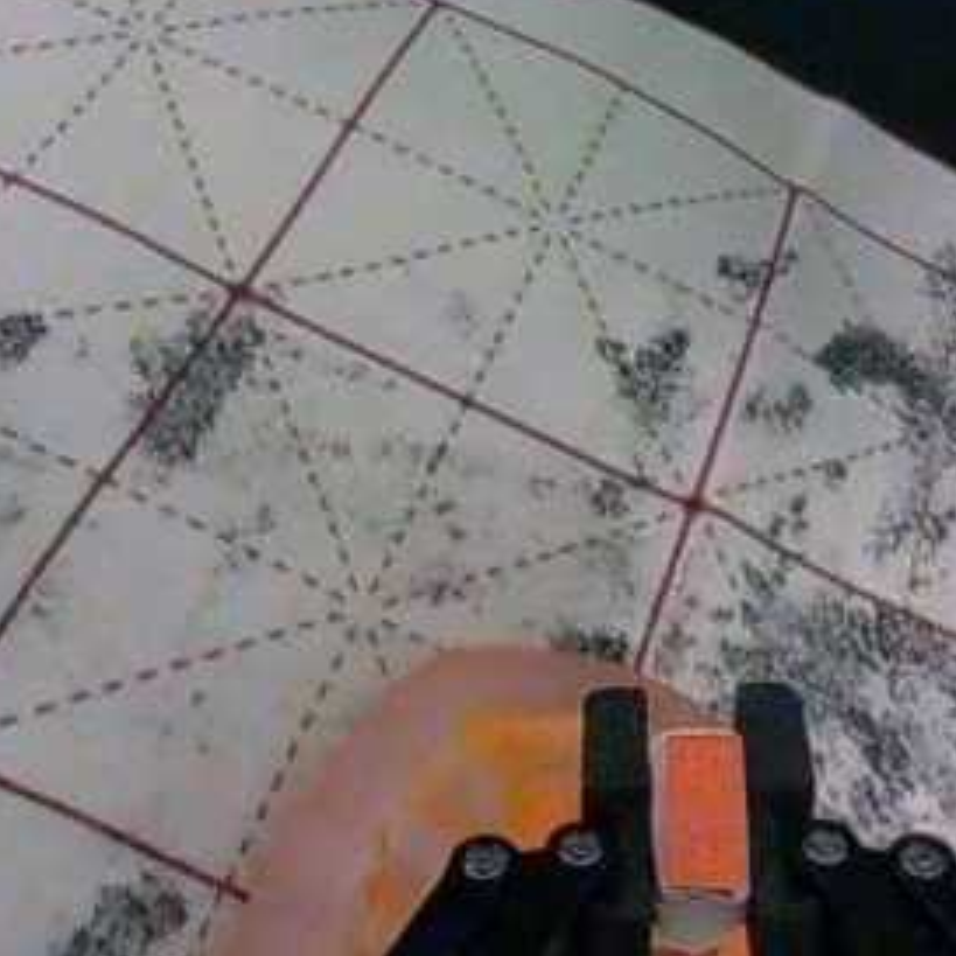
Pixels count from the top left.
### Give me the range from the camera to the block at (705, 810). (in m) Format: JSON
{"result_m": 0.149}

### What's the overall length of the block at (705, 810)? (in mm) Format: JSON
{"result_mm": 24}

